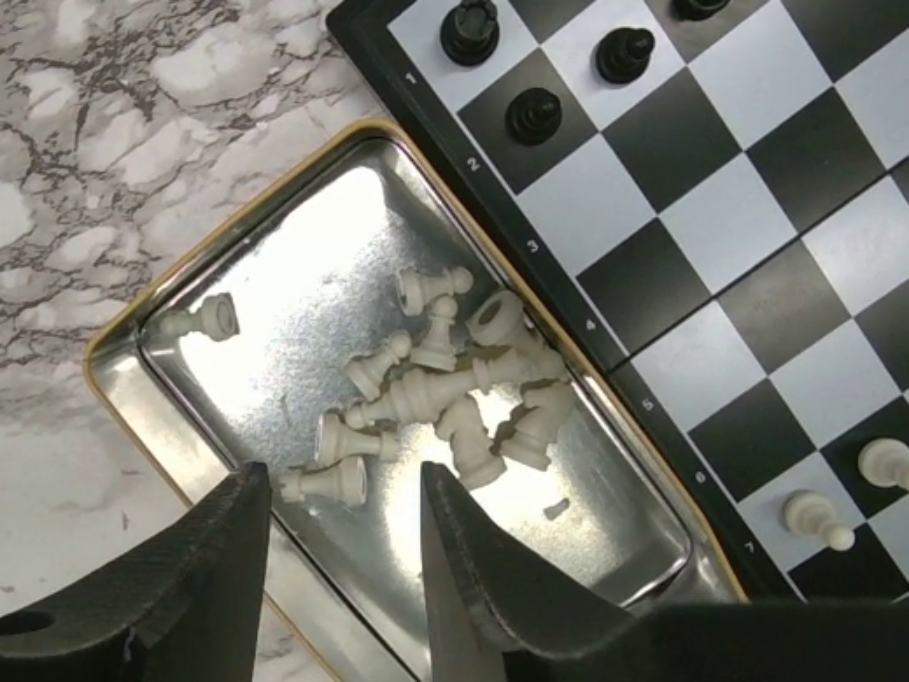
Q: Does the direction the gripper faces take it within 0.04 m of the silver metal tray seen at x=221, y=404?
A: no
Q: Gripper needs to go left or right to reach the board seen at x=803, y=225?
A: right
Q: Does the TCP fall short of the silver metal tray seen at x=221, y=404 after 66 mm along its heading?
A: yes
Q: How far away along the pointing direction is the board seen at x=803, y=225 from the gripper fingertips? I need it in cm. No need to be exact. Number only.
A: 11
